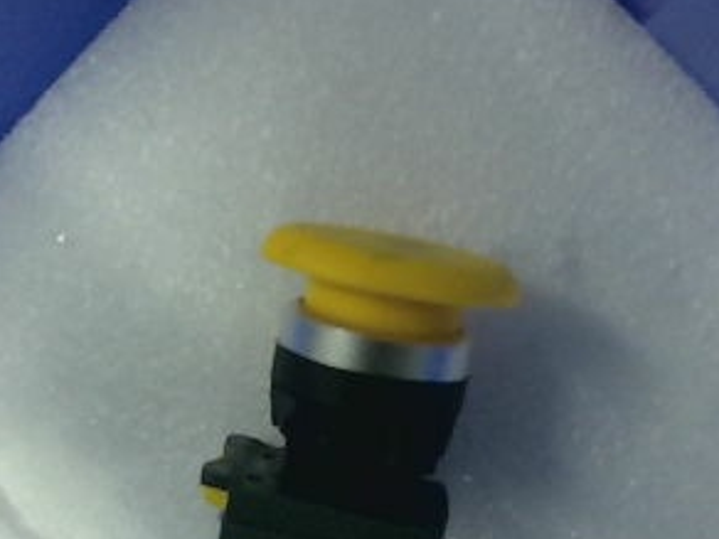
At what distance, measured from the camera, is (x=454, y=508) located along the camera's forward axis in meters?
0.188

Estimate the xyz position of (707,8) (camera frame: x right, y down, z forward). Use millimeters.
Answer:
(46, -34, 155)

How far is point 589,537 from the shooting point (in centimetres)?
18.6

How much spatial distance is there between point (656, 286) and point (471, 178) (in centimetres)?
3.4

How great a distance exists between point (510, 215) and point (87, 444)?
0.081m

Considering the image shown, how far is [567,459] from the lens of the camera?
187 mm

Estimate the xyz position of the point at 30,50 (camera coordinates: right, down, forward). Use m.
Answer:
(-0.052, -0.035, 0.184)

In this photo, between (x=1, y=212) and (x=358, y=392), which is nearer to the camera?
(x=358, y=392)

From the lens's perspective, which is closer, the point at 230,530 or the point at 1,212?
the point at 230,530

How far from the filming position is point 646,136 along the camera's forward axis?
0.604 ft

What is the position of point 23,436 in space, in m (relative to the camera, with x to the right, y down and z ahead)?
(-0.058, 0.029, 0.194)

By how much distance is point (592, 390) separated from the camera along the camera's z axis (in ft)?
0.610

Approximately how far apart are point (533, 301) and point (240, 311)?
48mm

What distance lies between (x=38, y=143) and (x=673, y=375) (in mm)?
112

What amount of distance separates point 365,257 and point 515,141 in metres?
0.045

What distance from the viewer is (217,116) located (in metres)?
0.190

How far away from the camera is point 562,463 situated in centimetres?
18.7

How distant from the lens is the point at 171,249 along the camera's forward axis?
191mm

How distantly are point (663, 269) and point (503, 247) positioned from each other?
0.026 metres

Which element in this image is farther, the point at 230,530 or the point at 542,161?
the point at 542,161

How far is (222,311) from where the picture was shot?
0.625 ft
